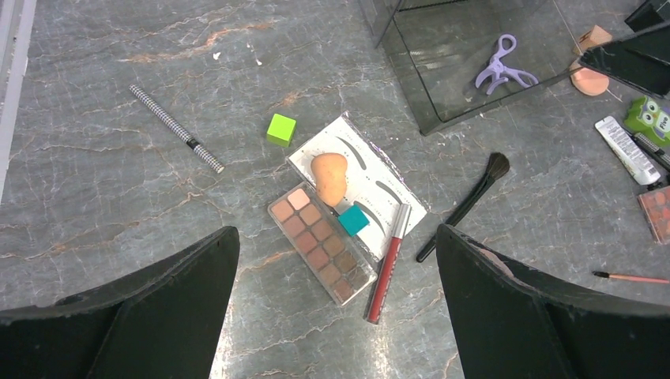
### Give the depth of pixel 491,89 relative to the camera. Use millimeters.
Pixel 491,89 sits about 445mm away.

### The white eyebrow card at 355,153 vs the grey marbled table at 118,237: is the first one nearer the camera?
No

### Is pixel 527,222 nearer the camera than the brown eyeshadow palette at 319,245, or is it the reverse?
It looks like the brown eyeshadow palette at 319,245 is nearer.

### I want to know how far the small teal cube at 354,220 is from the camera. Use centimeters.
Estimated at 35.4cm.

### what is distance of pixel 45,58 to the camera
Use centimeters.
Its depth is about 34.9cm.

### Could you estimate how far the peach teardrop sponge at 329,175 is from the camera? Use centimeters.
It's about 34.8cm away.

